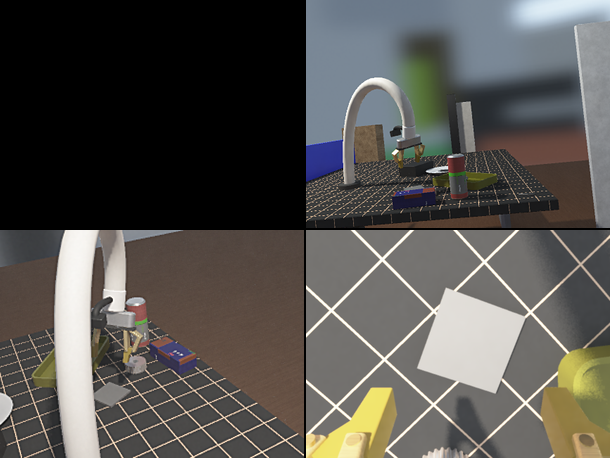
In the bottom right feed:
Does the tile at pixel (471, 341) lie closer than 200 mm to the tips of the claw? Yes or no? yes
